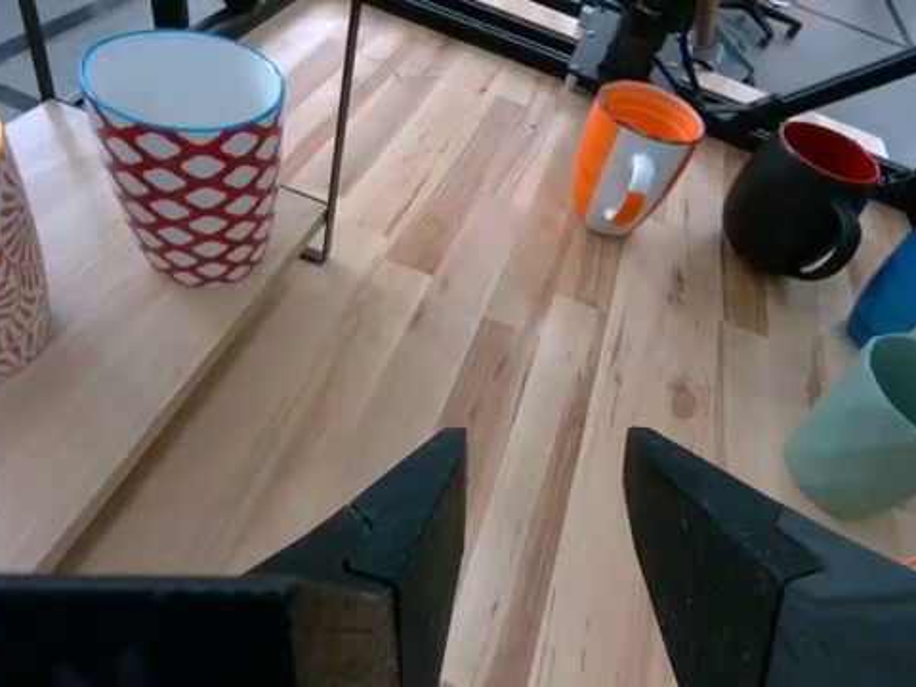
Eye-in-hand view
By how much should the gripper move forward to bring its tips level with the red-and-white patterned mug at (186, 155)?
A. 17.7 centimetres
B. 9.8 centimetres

A. 17.7 centimetres

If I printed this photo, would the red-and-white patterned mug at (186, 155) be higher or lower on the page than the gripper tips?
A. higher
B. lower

A. higher

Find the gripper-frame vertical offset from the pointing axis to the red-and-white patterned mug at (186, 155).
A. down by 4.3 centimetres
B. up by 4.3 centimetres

B. up by 4.3 centimetres

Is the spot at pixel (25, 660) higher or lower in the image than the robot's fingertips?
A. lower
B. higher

A. lower

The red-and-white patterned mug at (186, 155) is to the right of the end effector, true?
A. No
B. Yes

A. No

